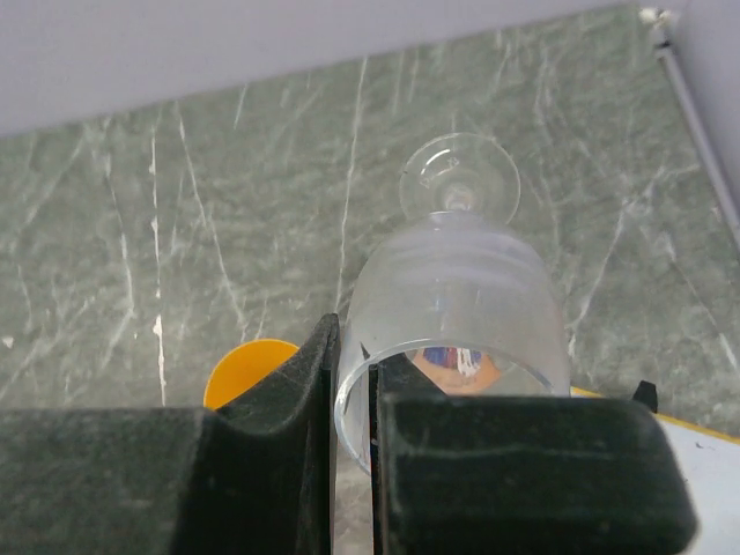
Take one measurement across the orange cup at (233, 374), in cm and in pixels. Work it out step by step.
Real size ≈ 6.2 cm
Edge pixels: (203, 397), (279, 340)
Size in the image = sqrt((279 - 203)^2 + (397 - 340)^2) = 95 px
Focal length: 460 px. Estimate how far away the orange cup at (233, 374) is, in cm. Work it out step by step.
Distance from the camera = focal length * real size / size in the image = 460 * 6.2 / 95 = 30.0 cm
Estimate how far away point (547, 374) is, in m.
0.115
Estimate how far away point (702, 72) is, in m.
0.503
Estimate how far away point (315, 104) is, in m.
0.540
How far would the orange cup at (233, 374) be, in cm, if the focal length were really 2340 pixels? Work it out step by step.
Distance from the camera = focal length * real size / size in the image = 2340 * 6.2 / 95 = 152.7 cm
